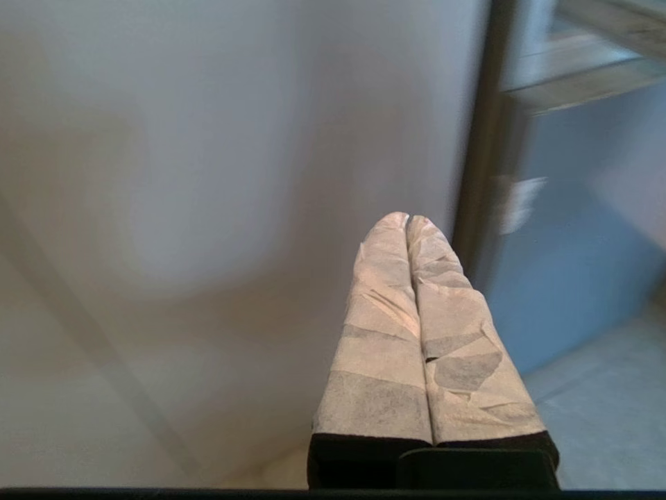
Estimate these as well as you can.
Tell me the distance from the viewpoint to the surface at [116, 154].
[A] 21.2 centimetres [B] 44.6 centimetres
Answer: B
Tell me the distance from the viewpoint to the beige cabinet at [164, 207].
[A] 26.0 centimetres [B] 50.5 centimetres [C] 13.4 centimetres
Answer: B
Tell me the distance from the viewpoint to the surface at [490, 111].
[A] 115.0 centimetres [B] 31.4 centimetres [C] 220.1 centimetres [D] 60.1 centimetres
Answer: D
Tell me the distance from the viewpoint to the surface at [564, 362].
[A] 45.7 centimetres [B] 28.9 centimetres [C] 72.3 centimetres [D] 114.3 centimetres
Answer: D
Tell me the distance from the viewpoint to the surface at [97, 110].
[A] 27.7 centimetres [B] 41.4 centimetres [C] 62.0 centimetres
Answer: B
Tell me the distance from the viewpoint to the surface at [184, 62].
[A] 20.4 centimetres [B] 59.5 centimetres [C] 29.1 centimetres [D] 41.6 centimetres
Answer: D
